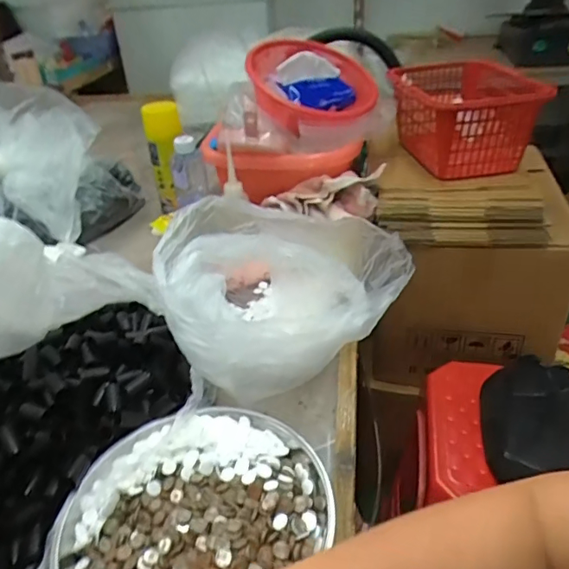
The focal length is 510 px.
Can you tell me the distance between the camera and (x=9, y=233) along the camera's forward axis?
395 mm

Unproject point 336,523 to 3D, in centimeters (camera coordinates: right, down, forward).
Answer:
(4.4, 20.2, 43.1)

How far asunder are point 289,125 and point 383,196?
0.19 meters

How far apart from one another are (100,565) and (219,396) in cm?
18.8

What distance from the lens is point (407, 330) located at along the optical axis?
0.91m

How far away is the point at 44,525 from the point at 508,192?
2.420ft

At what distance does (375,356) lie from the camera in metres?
0.96

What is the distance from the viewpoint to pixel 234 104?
0.82 metres

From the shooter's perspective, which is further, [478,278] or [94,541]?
[478,278]

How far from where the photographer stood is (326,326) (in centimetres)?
54.8

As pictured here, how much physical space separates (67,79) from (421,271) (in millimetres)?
1842

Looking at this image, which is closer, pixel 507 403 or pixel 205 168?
pixel 507 403

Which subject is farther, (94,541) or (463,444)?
(463,444)

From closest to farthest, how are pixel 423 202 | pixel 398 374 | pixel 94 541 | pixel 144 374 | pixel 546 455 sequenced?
pixel 94 541 → pixel 144 374 → pixel 546 455 → pixel 423 202 → pixel 398 374

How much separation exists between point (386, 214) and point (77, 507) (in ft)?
1.88

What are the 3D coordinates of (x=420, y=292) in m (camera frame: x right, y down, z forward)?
(0.228, 0.014, 0.857)

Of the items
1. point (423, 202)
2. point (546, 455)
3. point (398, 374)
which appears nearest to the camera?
point (546, 455)

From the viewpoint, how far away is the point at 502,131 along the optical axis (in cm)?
81.2

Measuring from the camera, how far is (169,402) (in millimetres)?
511

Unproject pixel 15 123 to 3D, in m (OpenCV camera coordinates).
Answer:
(-0.462, -0.278, 0.873)

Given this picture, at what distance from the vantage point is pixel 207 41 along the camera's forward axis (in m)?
1.22

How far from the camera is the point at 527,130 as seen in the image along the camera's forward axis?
0.83 m

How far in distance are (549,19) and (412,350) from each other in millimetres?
1022
